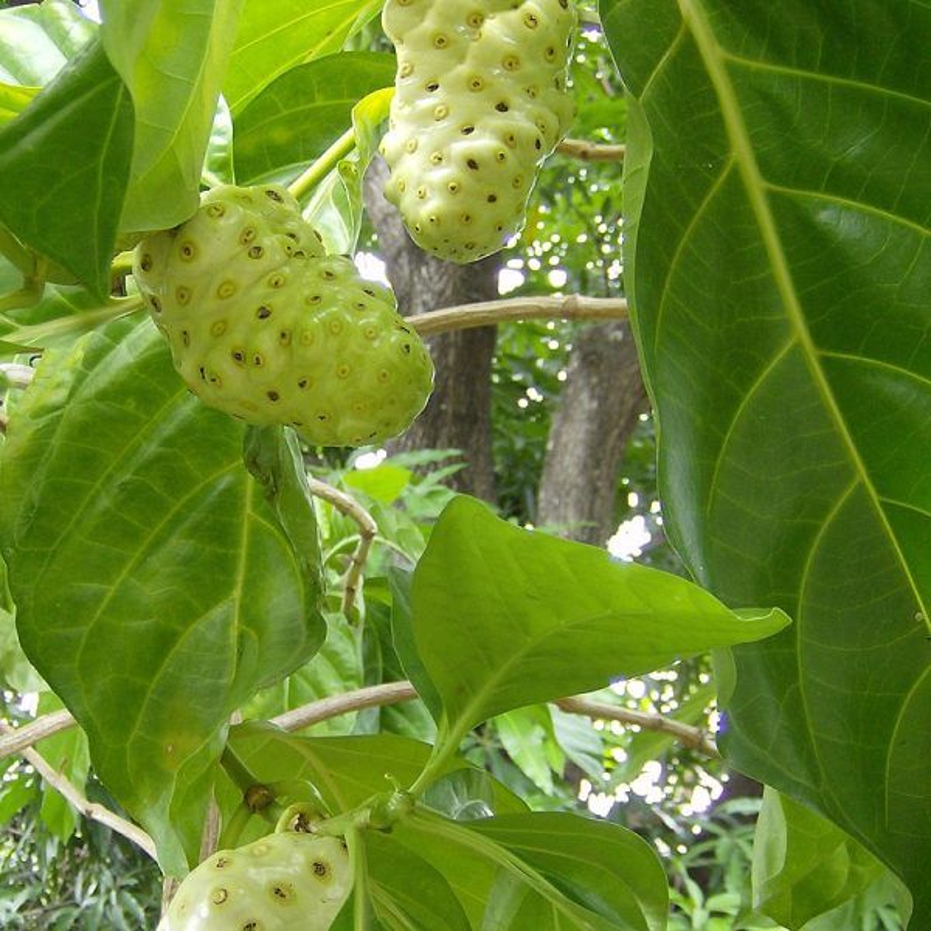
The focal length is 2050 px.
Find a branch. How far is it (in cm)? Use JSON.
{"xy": [517, 312], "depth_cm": 87.7}
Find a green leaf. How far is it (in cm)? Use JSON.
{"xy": [550, 616], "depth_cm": 65.0}
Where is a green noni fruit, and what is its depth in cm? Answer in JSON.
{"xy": [280, 321], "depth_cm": 63.4}
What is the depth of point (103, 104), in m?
0.561
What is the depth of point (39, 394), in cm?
74.4
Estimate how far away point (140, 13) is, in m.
0.544
